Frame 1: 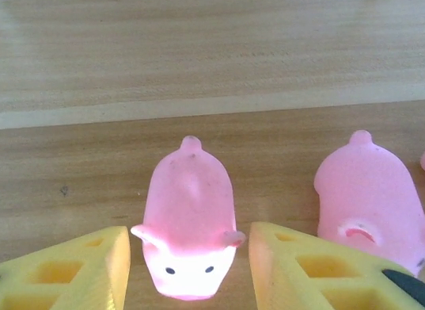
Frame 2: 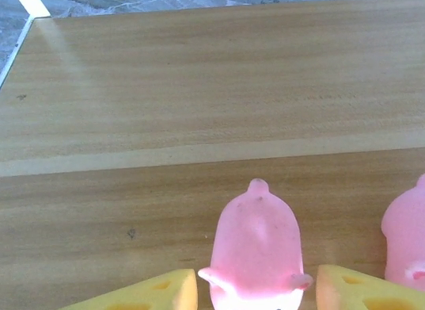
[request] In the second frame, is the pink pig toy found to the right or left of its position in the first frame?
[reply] right
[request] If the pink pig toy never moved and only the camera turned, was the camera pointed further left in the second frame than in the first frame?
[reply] yes
